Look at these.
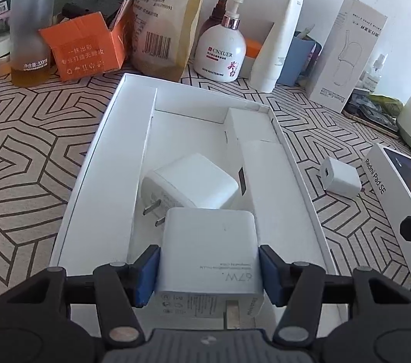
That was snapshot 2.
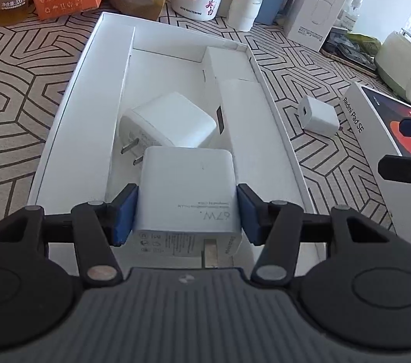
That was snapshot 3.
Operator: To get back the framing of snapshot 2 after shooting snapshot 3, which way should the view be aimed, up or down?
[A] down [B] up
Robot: B
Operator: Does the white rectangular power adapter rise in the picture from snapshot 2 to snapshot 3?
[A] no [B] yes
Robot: B
